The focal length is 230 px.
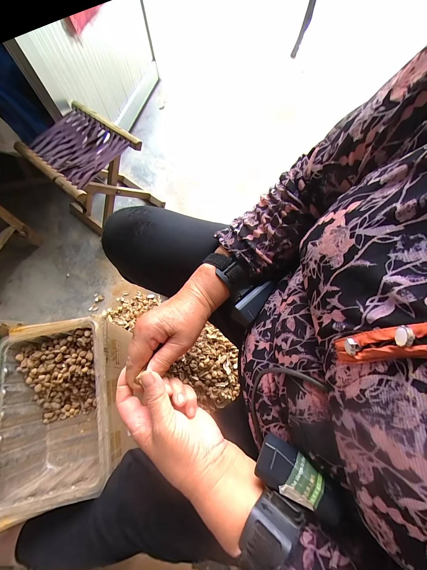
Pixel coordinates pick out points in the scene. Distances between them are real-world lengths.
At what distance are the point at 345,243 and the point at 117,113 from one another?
4.189 ft

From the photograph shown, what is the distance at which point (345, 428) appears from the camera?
0.15 metres

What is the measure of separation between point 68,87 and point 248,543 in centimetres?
119.8

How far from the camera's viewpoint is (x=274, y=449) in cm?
20.3

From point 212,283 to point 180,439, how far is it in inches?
6.62

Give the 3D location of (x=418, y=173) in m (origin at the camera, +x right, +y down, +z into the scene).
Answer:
(0.124, -0.067, 0.138)

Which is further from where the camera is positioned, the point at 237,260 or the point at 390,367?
the point at 237,260

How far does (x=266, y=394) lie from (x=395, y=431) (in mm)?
153

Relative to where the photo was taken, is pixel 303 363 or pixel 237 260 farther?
pixel 237 260

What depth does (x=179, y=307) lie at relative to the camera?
27.6 cm

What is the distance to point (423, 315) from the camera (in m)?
0.12

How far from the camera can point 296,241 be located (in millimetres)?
295

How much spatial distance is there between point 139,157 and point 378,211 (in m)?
1.22

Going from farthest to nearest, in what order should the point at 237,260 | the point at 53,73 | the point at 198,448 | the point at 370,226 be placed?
the point at 53,73, the point at 237,260, the point at 198,448, the point at 370,226

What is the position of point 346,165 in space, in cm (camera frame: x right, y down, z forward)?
(12.1, -10.9, 20.9)

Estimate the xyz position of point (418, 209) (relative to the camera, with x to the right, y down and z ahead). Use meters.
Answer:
(0.118, -0.043, 0.131)

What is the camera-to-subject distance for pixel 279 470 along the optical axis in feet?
0.65

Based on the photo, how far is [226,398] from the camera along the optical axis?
25.99 inches

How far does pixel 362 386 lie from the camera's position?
137 millimetres

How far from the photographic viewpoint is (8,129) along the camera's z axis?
2.536ft

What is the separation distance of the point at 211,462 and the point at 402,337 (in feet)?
0.66

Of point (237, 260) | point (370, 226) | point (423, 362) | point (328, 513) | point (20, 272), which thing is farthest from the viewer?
point (20, 272)

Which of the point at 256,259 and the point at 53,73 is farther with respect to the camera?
the point at 53,73
